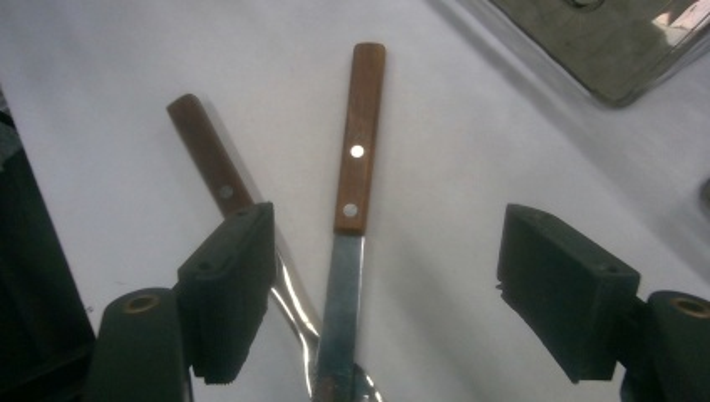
- What's the camera depth reading for the fork near [206, 149]?
- 17.3 cm.
- Tell me how far into the scene point [357, 89] sits, measured from the camera.
- 17.4 cm.
- Let me know the depth of the knife near [360, 124].
- 16.7 cm.
- Please give distance of the knife near [360, 124] from the fork near [206, 149].
- 7.4 cm.
- Which is further off, point [37, 54] or point [550, 128]?
- Point [37, 54].
- What's the distance from my viewpoint to point [32, 111]?
- 20.4 cm.
